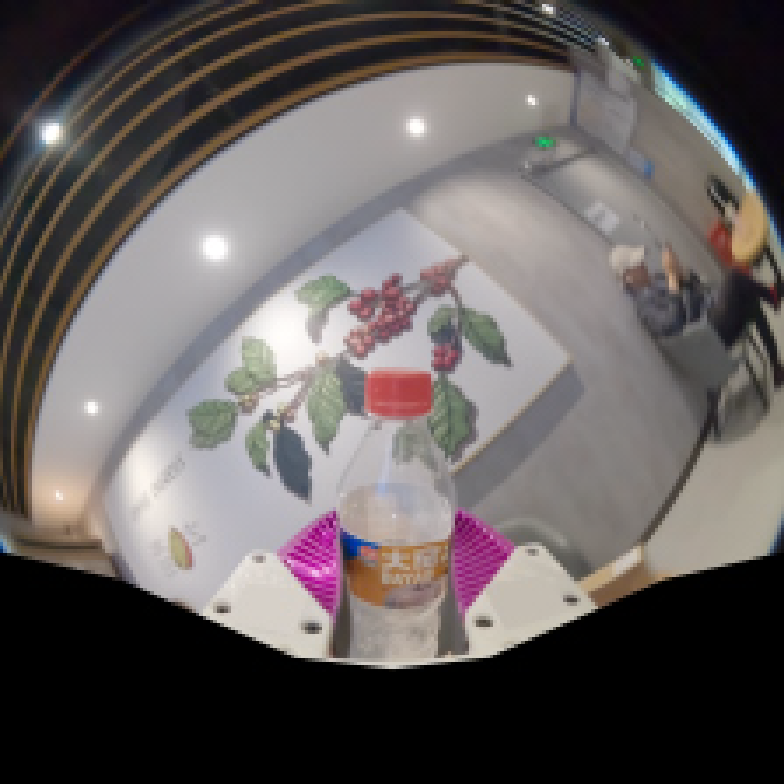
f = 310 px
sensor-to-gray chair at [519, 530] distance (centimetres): 88
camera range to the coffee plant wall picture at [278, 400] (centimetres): 132
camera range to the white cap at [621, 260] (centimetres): 116
